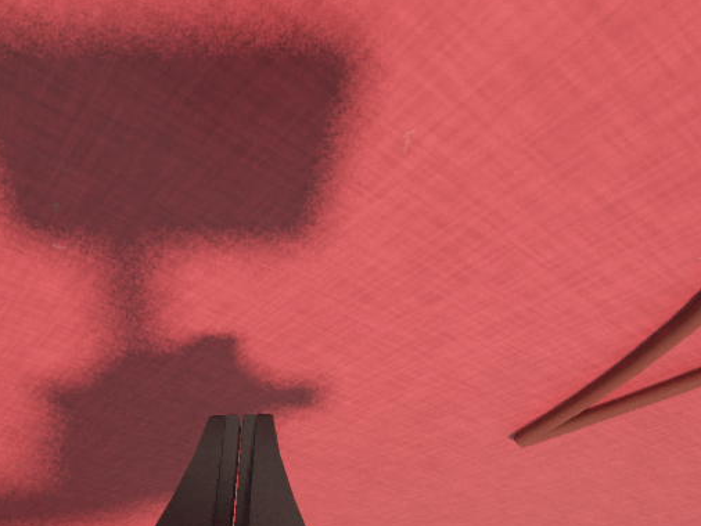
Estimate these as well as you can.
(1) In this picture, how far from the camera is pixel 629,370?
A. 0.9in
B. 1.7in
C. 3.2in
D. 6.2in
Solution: D.
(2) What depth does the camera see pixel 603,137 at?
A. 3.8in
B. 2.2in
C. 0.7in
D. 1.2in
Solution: A.
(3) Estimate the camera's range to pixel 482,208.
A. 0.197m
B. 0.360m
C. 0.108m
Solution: C.
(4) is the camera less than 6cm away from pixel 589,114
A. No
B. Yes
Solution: A.
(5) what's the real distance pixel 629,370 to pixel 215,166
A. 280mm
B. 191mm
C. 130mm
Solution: C.
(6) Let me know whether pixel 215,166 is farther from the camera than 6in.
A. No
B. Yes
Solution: A.
